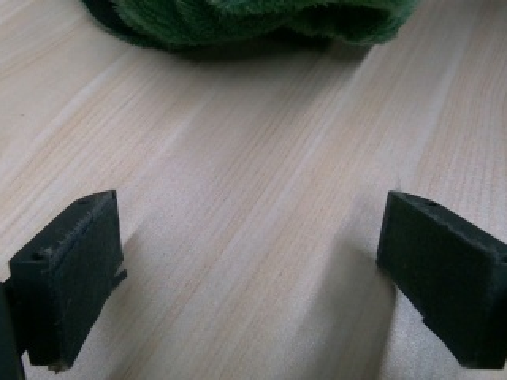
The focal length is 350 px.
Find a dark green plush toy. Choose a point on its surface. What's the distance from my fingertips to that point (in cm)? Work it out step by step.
Where the fingertips would meet: pixel (249, 212), depth ≈ 11.4 cm
Dark green plush toy: pixel (165, 24), depth ≈ 12.8 cm
Forward = object depth - fingertip depth = 12.8 - 11.4 = 1.4 cm
Right of the fingertips ≈ -3.0 cm
Down from the fingertips ≈ -6.9 cm
Straight-line distance = √(forward² + right² + down²) = √(1.4² + (-3.0)² + (-6.9)²) = 7.7 cm
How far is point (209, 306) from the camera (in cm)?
9.7
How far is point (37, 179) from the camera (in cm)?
11.7
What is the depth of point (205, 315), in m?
0.096
